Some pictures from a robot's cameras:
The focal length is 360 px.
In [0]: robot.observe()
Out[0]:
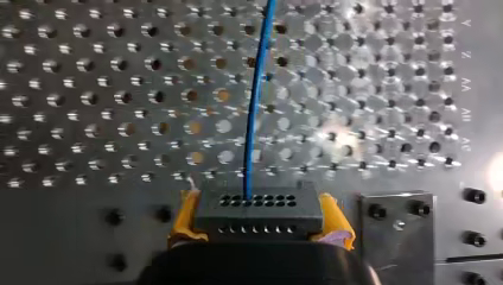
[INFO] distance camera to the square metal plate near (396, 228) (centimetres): 23.8
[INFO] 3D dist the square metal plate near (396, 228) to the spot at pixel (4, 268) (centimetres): 25.4
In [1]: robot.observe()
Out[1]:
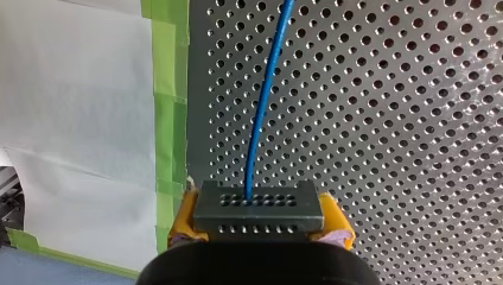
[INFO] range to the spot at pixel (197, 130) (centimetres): 42.8
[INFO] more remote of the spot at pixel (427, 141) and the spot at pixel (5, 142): spot at pixel (5, 142)
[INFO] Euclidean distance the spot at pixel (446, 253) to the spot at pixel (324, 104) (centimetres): 24.9
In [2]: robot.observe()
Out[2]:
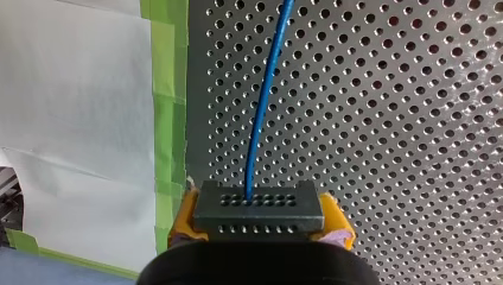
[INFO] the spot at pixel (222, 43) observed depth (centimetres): 36.5
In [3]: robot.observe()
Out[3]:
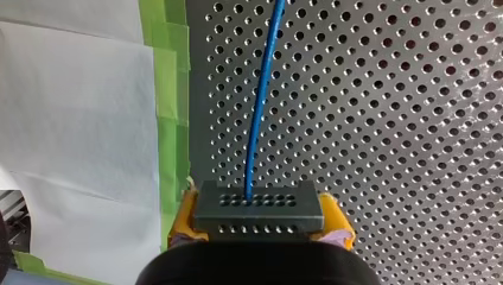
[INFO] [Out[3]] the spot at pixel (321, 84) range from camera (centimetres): 36.1
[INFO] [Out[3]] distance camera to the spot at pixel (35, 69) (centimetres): 43.9
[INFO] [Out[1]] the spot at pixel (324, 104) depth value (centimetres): 37.4
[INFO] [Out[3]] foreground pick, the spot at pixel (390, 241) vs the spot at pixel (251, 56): spot at pixel (251, 56)
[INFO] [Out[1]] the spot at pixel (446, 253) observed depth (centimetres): 44.1
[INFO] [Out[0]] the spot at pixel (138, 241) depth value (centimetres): 23.0
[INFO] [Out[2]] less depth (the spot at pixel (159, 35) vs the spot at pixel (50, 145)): spot at pixel (159, 35)
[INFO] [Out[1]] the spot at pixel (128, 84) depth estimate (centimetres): 41.9
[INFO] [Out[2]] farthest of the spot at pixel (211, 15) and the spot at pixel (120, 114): spot at pixel (120, 114)
